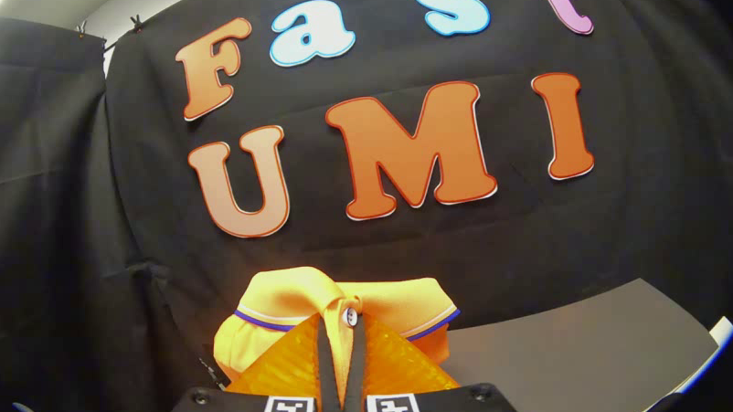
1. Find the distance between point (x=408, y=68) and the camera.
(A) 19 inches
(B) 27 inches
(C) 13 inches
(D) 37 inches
(B) 27 inches
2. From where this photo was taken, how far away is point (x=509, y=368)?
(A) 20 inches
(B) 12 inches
(B) 12 inches
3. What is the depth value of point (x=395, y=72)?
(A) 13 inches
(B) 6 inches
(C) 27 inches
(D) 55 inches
(C) 27 inches
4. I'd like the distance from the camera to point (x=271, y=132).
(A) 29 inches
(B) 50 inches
(A) 29 inches
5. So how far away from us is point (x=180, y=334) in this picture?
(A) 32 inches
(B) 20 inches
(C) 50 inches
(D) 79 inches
(A) 32 inches
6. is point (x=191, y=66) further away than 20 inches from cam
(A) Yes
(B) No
(A) Yes
